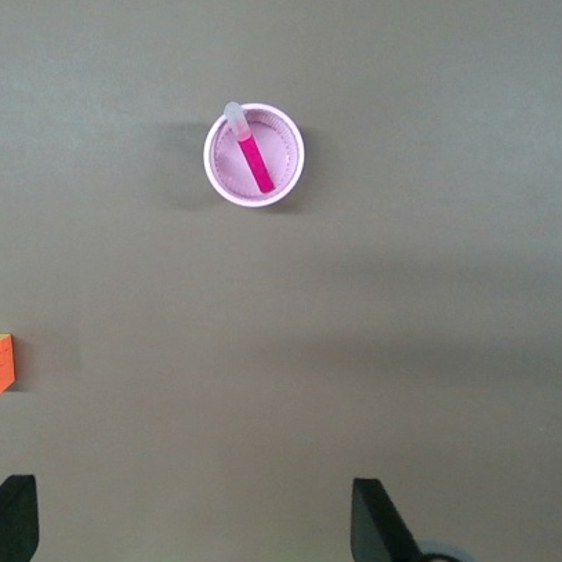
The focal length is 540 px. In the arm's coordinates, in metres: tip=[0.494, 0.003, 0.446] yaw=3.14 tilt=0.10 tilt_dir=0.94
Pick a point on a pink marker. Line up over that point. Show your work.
Pink marker: at (238, 122)
Going straight down, the gripper lands at: (240, 298)
Error right in the picture ≈ 0.004 m
Error up in the picture ≈ 0.171 m
Picture right, in the arm's axes = (cos(yaw), sin(yaw)) = (cos(3.14), sin(3.14)) = (-1.000, 0.002)
Picture up, in the arm's axes = (-sin(yaw), cos(yaw)) = (-0.002, -1.000)
Move = error right * picture right + error up * picture up = 0.004 * (-1.000, 0.002) + 0.171 * (-0.002, -1.000) = (-0.004, -0.171) m
Goal = tip + move = (0.494, 0.003) + (-0.004, -0.171) = (0.490, -0.168) m
Distance to move = sqrt((-0.004)^2 + (-0.171)^2) = 0.171 m
Lined up already (within 0.02 m)? 0.171 >= 0.02, so no
